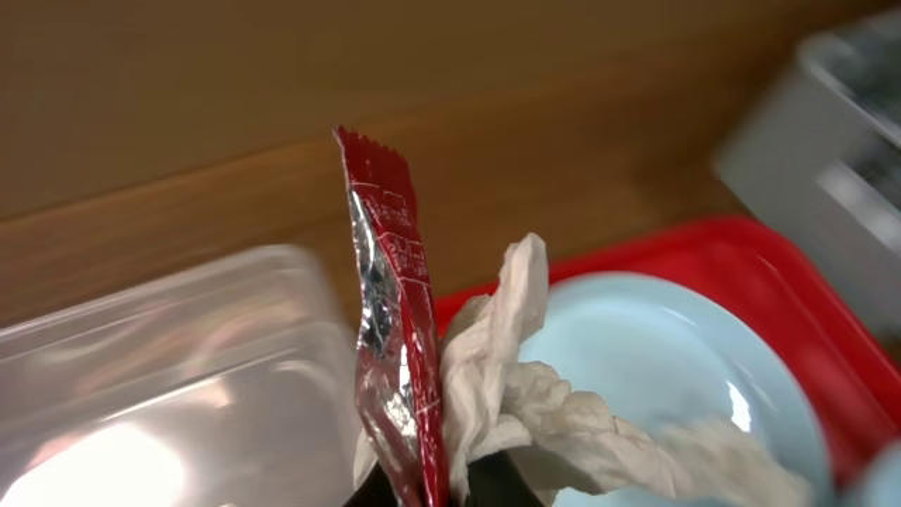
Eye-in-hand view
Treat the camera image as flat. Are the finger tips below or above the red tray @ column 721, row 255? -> Below
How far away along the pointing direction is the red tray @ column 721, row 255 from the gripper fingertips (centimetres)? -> Around 21.0 centimetres
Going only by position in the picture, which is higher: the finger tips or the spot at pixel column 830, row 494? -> The finger tips
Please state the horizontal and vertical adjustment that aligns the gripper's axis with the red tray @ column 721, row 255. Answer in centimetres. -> Right by 18.7 centimetres and down by 6.6 centimetres
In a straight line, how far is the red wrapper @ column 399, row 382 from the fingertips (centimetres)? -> Around 3.0 centimetres
